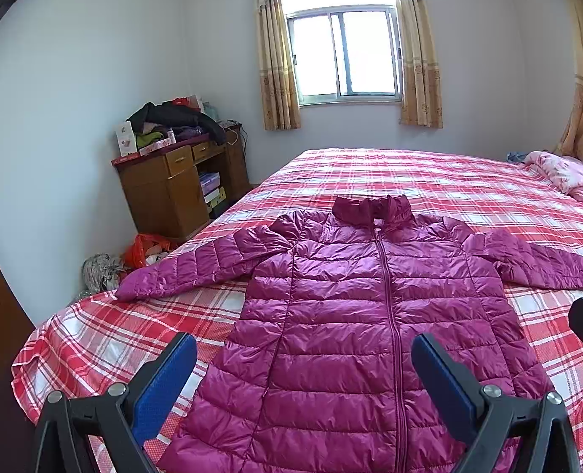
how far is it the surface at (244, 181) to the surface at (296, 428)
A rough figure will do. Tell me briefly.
About 2429 millimeters apart.

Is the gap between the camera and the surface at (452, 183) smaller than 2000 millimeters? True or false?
true

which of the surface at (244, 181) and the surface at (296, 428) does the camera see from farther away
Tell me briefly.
The surface at (244, 181), I'd say.

